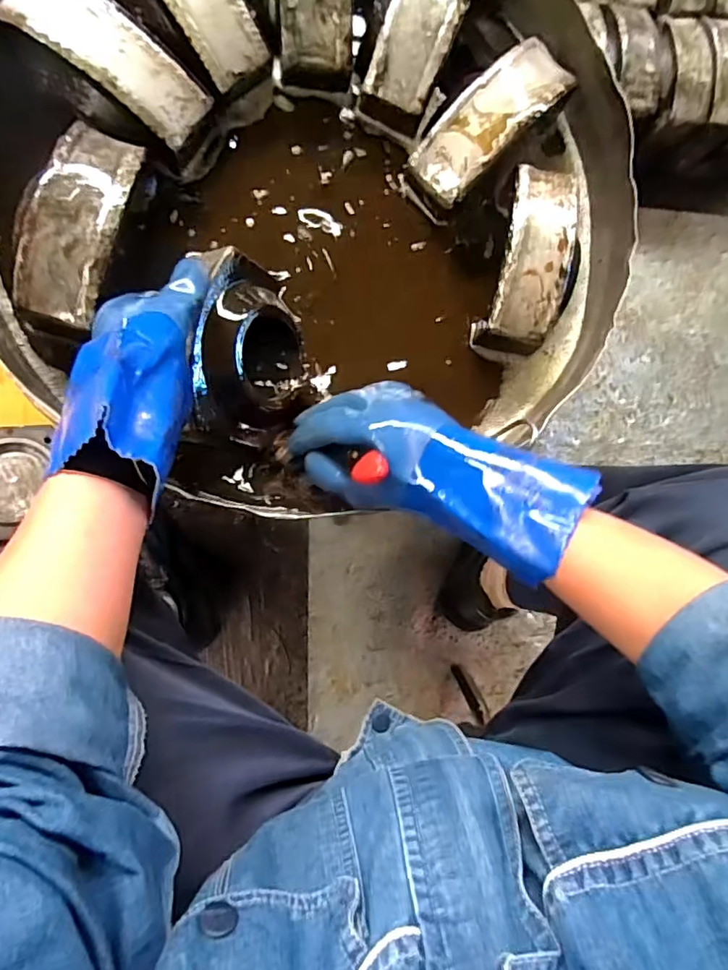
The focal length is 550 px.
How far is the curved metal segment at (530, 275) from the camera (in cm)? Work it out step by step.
Edges: (562, 171), (503, 363)
Actual size ≈ 18.8 cm
Apparent size = √((562 − 503)² + (363 − 171)²) = 201 px
Distance = focal length × actual size / apparent size = 550 × 18.8 / 201 = 51.4 cm
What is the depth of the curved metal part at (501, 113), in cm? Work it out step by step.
Edges: (551, 55), (421, 187)
Actual size ≈ 17.0 cm
Apparent size = √((551 − 421)² + (187 − 55)²) = 185 px
Distance = focal length × actual size / apparent size = 550 × 17.0 / 185 = 50.5 cm
